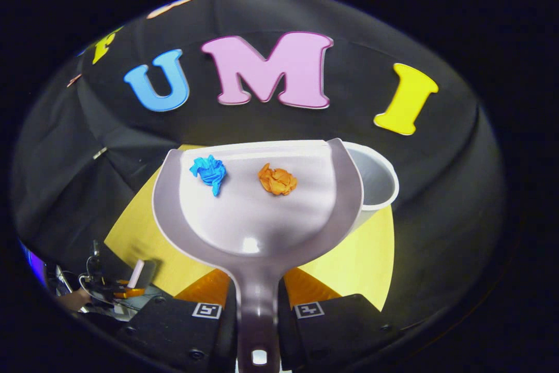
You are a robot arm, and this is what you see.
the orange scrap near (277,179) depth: 0.17 metres
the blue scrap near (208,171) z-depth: 0.18 metres
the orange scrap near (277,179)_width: 0.04 metres
